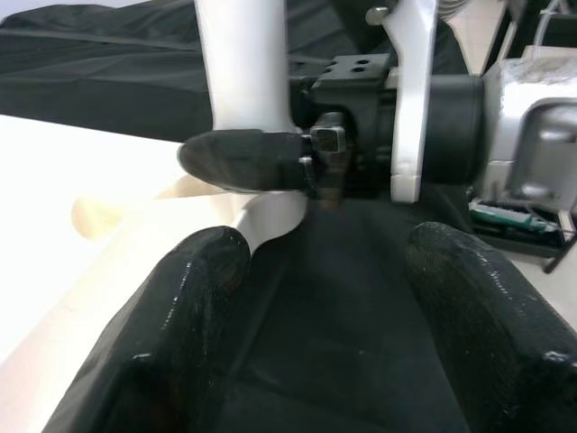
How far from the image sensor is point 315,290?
0.231m

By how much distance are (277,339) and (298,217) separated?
0.071m

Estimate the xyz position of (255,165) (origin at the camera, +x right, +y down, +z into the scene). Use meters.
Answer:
(-0.014, -0.020, 0.145)

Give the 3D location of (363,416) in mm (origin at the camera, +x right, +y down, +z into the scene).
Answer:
(36, 99, 179)

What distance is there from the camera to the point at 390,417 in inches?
6.99

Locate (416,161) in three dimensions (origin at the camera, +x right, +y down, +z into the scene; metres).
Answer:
(0.045, -0.019, 0.132)

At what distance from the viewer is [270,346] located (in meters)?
0.207

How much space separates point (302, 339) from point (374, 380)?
44 mm

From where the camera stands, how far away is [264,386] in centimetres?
19.1

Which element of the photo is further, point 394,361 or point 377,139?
point 394,361

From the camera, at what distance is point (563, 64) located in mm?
123

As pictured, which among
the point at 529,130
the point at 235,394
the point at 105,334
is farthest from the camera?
the point at 235,394

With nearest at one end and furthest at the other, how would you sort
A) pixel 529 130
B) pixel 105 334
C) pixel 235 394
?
pixel 105 334 < pixel 529 130 < pixel 235 394

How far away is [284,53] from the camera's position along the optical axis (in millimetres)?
165

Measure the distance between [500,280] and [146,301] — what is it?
0.063 metres

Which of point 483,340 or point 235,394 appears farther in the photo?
point 235,394

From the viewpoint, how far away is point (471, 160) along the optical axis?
137 mm

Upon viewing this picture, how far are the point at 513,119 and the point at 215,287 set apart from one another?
11.1cm

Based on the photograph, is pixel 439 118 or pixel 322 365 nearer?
pixel 439 118

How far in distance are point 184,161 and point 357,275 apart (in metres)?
0.131

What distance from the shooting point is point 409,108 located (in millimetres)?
129

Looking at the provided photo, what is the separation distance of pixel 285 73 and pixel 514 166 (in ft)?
0.336

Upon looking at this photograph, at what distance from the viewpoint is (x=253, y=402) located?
185mm
